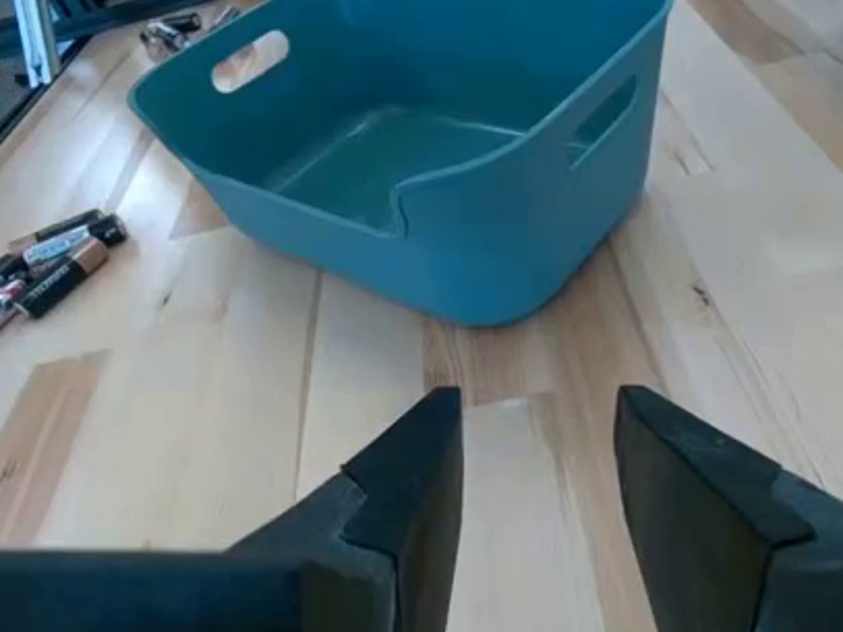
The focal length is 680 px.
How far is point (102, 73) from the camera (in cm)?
57.6
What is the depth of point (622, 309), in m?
0.244
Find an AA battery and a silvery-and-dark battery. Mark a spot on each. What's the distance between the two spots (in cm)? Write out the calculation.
AA battery: at (85, 257), depth ≈ 33.7 cm
Silvery-and-dark battery: at (9, 268), depth ≈ 34.1 cm
Offset in the image plane ≈ 4.2 cm
Depth offset = 34.1 − 33.7 = 0.4 cm
Distance = √(offset in the image plane² + depth offset²) = √(4.2² + 0.4²) = 4.2 cm
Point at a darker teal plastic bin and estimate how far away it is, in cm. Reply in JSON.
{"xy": [427, 154], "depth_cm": 35.0}
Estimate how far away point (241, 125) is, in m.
0.332
